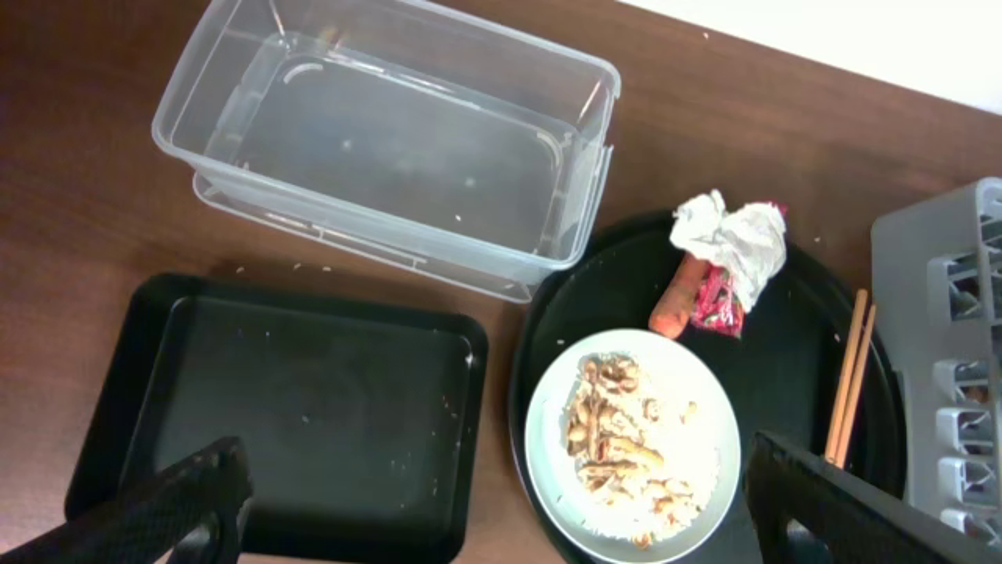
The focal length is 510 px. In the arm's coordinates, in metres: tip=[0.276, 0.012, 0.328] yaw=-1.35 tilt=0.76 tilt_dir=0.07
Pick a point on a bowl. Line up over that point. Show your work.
Bowl: at (680, 373)
Where the gripper would land: (441, 442)
Error right in the picture ≈ 0.208 m
Error up in the picture ≈ 0.059 m
Picture right, in the arm's axes = (cos(yaw), sin(yaw)) = (cos(-1.35), sin(-1.35)) = (0.219, -0.976)
Picture up, in the arm's axes = (-sin(yaw), cos(yaw)) = (0.976, 0.219)
Move = error right × picture right + error up × picture up = 0.208 × (0.219, -0.976) + 0.059 × (0.976, 0.219) = (0.103, -0.190) m
Goal = tip + move = (0.276, 0.012) + (0.103, -0.190) = (0.379, -0.178) m
Length of the move = √(0.103² + (-0.190)²) = 0.216 m
Lined up to begin with (within 0.02 m)? 0.216 ≥ 0.02, so no
